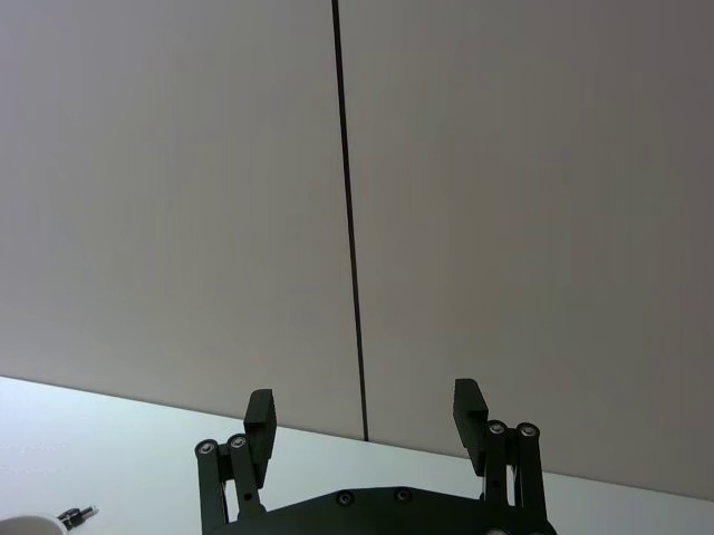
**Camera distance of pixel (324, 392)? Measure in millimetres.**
446

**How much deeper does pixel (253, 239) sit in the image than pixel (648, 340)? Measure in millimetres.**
62

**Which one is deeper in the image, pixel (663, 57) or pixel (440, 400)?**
pixel (440, 400)

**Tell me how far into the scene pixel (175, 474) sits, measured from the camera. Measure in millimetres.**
448

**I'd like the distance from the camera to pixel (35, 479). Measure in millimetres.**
456

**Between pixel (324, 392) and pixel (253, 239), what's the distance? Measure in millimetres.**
176

